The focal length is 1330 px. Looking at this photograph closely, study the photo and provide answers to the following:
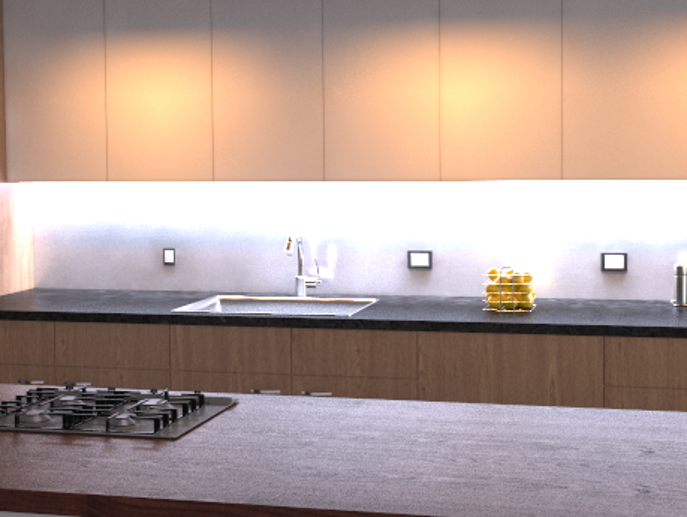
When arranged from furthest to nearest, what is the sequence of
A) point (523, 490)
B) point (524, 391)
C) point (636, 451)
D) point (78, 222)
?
point (78, 222), point (524, 391), point (636, 451), point (523, 490)

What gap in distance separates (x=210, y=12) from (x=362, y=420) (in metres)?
2.57

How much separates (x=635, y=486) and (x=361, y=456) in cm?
64

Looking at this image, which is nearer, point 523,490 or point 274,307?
point 523,490

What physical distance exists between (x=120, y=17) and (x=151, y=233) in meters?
0.97

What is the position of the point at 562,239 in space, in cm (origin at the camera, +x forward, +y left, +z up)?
(550, -90, 8)

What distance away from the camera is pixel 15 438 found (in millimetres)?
3333

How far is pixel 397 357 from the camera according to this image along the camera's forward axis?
4909 mm

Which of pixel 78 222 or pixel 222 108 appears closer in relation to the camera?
pixel 222 108

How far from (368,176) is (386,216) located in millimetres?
299

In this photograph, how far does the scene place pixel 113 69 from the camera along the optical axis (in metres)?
5.67

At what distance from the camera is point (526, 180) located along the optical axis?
5.28 metres

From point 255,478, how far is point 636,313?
2477 mm

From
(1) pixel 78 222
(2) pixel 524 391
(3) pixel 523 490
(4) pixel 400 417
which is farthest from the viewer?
(1) pixel 78 222

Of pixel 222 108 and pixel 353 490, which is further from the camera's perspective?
pixel 222 108

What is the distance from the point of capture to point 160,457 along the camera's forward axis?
3114mm

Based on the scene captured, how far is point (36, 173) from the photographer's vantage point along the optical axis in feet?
19.0

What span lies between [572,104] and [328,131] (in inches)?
39.2

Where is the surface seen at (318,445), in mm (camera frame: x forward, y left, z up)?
(3230, 62, -453)

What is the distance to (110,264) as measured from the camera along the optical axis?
6001 millimetres

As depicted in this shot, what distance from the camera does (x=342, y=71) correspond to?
5.43 meters

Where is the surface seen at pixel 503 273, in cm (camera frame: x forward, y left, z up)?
(529, -64, -6)

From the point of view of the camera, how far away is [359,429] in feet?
11.2
